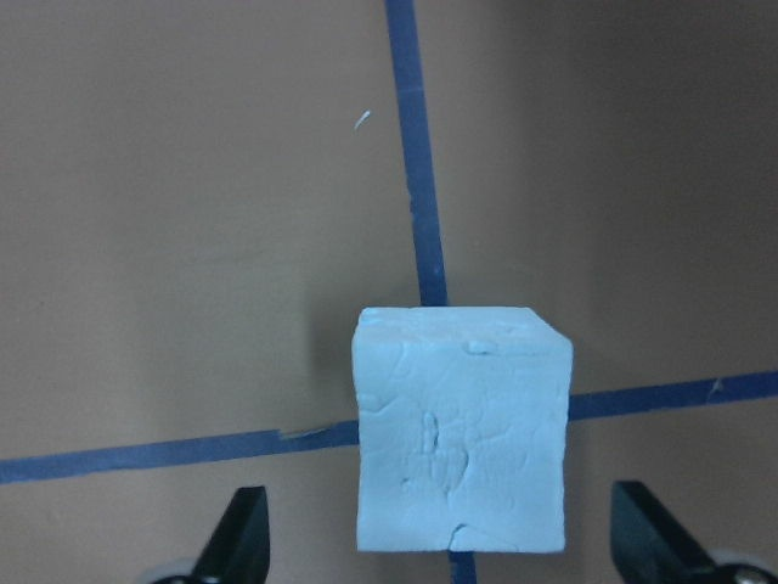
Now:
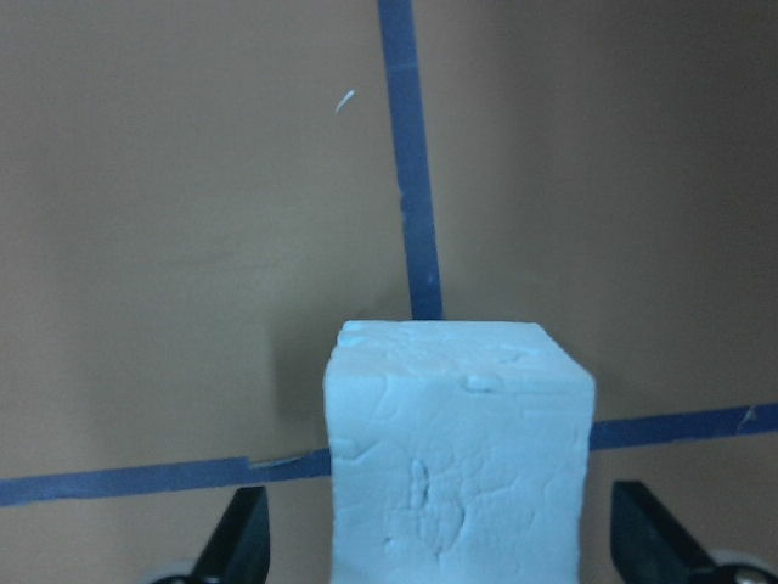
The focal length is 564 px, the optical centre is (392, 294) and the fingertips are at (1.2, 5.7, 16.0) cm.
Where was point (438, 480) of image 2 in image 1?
[446, 429]
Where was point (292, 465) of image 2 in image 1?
[318, 436]
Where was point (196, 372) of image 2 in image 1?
[234, 355]
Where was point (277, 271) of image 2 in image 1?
[305, 266]
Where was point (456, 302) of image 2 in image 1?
[459, 290]
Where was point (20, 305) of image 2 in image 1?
[82, 299]
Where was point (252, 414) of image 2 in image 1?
[283, 391]
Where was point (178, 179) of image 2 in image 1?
[219, 187]
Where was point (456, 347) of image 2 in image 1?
[459, 324]
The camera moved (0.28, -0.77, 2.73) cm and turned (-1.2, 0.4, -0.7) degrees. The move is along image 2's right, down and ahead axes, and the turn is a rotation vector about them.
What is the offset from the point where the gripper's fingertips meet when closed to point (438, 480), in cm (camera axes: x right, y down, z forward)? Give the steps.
Same point in image 1: (446, 429)
Lens distortion: small
Without the rotation = (446, 429) rotated by (1.2, -0.4, 0.7) degrees = (440, 417)
Shift in y = 417 - 480 = -63 px
Pixels from centre = 417 - 294 = 123 px
Depth = (focal length * move down - pixels from centre * move ahead) / shift = (564 * (-0.77) - 123 * 2.73) / (-63) = (-434.28 - 335.79) / (-63) = -770.07 / (-63) = 12.2 cm
Right of the camera = (x - centre x) * depth / focal length = (438 - 392) * 12.2 / 564 = 1.0 cm
Down from the camera = (y - centre y) * depth / focal length = (480 - 294) * 12.2 / 564 = 4.0 cm
Offset = (right, down, depth) - fingertips = (1.0, 4.0, 12.2) - (1.2, 5.7, 16.0) = (-0.2, -1.7, -3.8) cm
If I closed now, would that point be between the fingertips? no
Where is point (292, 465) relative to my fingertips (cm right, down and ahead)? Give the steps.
Same point in image 1: (318, 436)
Lens distortion: small
Without the rotation = (318, 436) rotated by (1.2, -0.4, 0.7) degrees = (313, 423)
Shift in y = 423 - 465 = -42 px
Pixels from centre = 423 - 294 = 129 px
Depth = (focal length * move down - pixels from centre * move ahead) / shift = (564 * (-0.77) - 129 * 2.73) / (-42) = (-434.28 - 352.17) / (-42) = -786.45 / (-42) = 18.7 cm
Right of the camera = (x - centre x) * depth / focal length = (292 - 392) * 18.7 / 564 = -3.3 cm
Down from the camera = (y - centre y) * depth / focal length = (465 - 294) * 18.7 / 564 = 5.7 cm
Offset = (right, down, depth) - fingertips = (-3.3, 5.7, 18.7) - (1.2, 5.7, 16.0) = (-4.5, 0.0, 2.7) cm
If I closed now, would that point be between the fingertips? no
